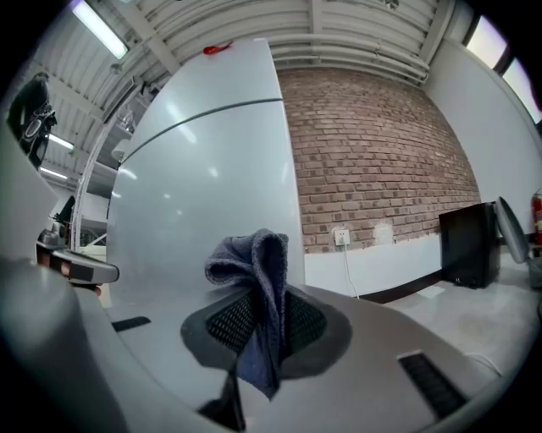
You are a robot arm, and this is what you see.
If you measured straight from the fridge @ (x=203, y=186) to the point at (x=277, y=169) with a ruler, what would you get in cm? 10.5 cm
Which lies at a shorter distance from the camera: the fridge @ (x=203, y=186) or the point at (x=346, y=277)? the fridge @ (x=203, y=186)
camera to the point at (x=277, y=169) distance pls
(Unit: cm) 15.9 cm
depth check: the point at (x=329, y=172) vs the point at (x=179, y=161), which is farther the point at (x=329, y=172)
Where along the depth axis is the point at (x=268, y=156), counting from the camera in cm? 16.3 cm
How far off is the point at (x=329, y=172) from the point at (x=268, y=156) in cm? 74.3 cm
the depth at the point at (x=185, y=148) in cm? 18.4 cm
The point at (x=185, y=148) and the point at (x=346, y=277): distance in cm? 86.0 cm
